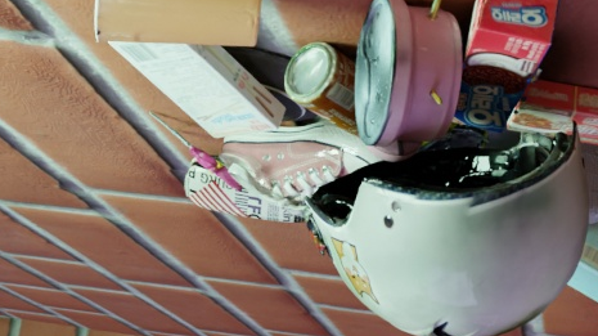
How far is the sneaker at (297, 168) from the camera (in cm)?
122.2
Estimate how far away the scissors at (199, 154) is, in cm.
129.0
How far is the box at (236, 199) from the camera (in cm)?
141.2
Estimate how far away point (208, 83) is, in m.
1.06
